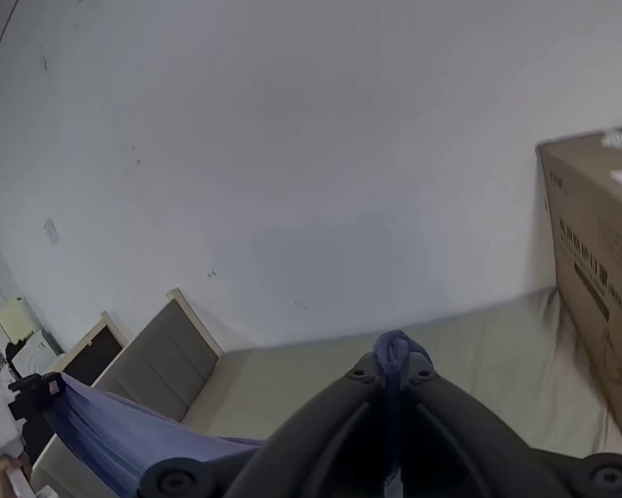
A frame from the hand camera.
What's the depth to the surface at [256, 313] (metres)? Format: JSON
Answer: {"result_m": 1.271}
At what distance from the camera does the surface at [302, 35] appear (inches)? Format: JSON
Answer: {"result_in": 28.0}
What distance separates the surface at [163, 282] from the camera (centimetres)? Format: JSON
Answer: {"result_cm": 139.0}
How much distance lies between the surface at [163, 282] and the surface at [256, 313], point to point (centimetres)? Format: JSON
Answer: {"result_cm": 50.4}
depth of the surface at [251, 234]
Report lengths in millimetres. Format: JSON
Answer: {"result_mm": 1082}
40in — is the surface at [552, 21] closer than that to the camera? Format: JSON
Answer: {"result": true}
